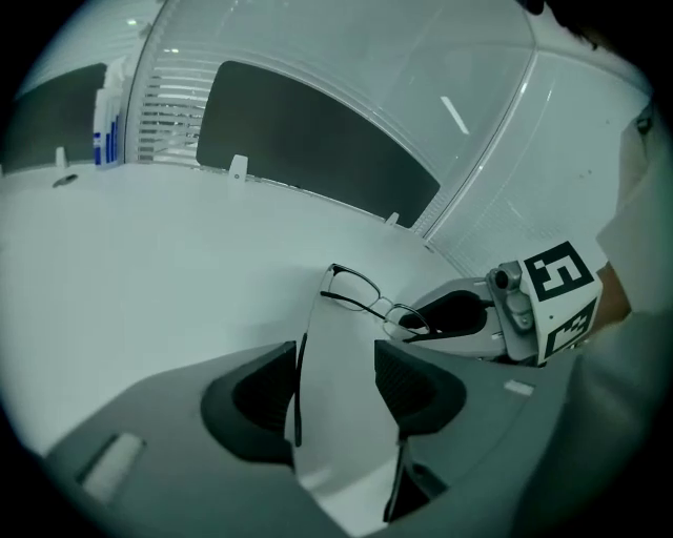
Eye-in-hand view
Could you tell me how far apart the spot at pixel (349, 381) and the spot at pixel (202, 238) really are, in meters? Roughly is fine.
The spot at pixel (202, 238) lies at a distance from the spot at pixel (349, 381) of about 0.23 m.
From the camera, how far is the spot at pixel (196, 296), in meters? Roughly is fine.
The spot at pixel (196, 296) lies at roughly 0.12 m from the camera.
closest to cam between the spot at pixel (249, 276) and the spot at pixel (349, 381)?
In the comparison between the spot at pixel (249, 276) and the spot at pixel (349, 381), the closer to the camera is the spot at pixel (349, 381).
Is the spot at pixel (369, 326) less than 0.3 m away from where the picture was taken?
yes
